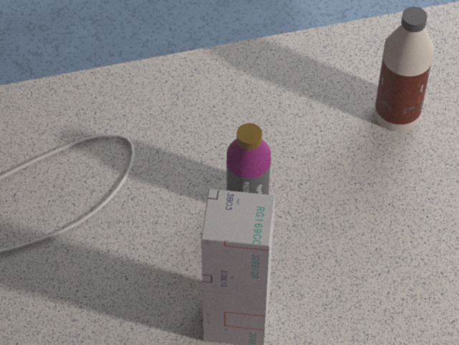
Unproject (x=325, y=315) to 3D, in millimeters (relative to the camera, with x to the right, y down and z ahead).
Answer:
(113, 167, 1488)

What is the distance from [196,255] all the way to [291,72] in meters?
0.315

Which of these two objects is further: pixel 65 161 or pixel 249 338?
pixel 65 161

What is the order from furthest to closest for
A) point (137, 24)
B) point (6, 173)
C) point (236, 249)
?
point (137, 24) > point (6, 173) > point (236, 249)

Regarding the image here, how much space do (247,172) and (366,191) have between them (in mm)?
181

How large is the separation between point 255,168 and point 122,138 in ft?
0.730

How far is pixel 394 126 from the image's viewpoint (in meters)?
1.640

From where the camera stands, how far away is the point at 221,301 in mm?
1388

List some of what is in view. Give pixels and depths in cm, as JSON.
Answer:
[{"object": "bottle", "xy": [404, 72], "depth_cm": 155.2}]

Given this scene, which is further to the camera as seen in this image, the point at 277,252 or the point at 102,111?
the point at 102,111

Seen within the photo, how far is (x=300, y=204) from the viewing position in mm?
1579

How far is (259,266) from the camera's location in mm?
1319

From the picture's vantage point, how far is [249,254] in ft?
4.272

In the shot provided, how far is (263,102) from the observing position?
5.493 feet

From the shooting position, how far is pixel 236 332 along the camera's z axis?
1.441 metres

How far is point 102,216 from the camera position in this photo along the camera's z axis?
5.143 feet

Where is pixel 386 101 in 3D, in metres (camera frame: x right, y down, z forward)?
(0.200, -0.090, 1.609)

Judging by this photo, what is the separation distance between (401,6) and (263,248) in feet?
5.070
